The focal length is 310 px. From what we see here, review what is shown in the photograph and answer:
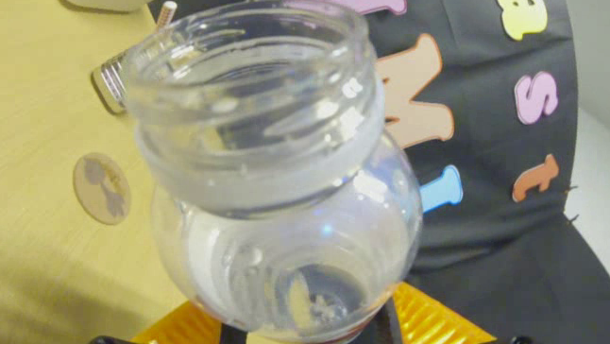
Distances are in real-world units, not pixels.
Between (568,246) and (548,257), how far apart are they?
0.140 meters

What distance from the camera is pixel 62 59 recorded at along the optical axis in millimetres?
263

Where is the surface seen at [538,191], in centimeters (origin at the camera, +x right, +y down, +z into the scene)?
(101.7, 11.1, 107.6)

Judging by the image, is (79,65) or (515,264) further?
(515,264)

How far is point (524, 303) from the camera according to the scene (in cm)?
87.3

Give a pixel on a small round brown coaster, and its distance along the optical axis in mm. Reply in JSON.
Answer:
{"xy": [102, 186], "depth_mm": 290}

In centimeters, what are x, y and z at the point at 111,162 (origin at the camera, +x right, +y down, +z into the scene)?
(-23.2, -1.1, 32.2)

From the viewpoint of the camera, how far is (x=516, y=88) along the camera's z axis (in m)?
0.867

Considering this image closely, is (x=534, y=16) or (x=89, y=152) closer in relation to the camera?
(x=89, y=152)

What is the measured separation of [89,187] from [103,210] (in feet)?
0.103

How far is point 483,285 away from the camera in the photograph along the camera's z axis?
100.6cm

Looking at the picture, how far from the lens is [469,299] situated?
98.0 centimetres

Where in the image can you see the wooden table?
(8, 261)

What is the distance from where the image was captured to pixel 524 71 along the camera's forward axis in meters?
0.843

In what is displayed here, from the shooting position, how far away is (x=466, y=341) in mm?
78

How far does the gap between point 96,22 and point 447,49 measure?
0.888 meters

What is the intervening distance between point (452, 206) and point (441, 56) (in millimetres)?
601

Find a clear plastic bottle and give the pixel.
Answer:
[281, 185]

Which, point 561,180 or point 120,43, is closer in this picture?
point 120,43

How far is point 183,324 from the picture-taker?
0.096 m
